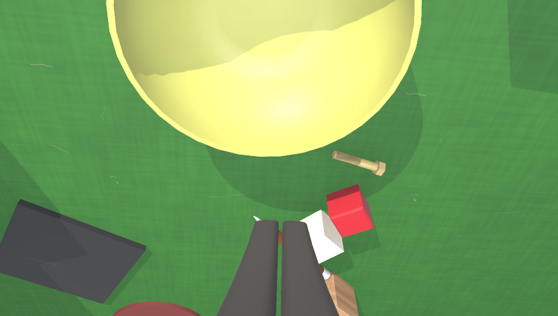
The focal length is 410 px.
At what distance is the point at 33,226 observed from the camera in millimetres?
325

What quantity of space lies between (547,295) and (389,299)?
6.26 inches

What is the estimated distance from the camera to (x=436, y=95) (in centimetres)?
25.7

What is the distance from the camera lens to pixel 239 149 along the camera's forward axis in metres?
0.23

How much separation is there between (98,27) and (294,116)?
0.393ft

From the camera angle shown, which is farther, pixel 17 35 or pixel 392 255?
pixel 392 255

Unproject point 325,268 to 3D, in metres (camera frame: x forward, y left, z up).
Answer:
(0.371, -0.042, -0.101)

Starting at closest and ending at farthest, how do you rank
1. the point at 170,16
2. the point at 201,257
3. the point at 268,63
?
the point at 170,16 < the point at 268,63 < the point at 201,257

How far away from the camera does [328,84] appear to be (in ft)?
0.76

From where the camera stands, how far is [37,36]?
22.9 cm

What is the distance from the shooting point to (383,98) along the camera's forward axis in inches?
8.11

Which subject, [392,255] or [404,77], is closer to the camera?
[404,77]

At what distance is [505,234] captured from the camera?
34.6 cm

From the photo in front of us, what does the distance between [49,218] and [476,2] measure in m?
0.33

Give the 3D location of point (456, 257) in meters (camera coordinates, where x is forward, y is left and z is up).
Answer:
(0.367, -0.160, -0.089)

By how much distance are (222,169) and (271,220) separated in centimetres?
18.8

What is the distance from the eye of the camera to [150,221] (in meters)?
0.33
